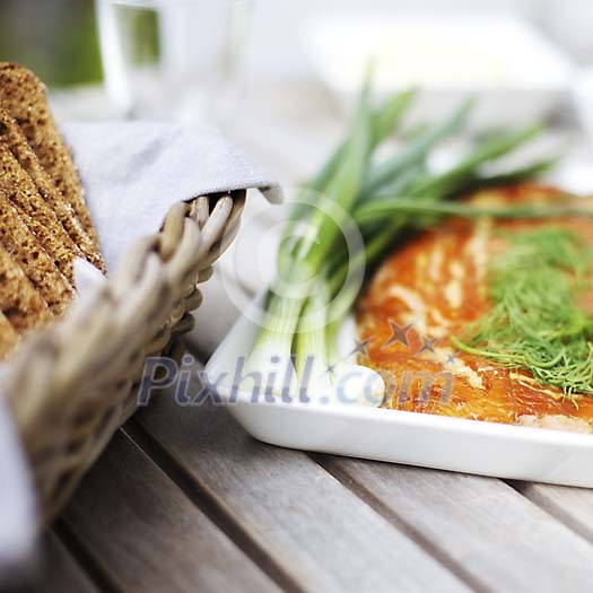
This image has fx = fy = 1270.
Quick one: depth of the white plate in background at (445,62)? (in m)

It's about 1.155 m away.

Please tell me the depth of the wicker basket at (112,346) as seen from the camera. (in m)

It's roughly 0.538 m from the lens.

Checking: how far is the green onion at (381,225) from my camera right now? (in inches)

It's about 33.9 in away.

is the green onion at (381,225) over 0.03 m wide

yes

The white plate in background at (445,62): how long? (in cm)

24.7 cm.

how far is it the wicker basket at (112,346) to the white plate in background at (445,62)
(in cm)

I'd say 69.4 cm.

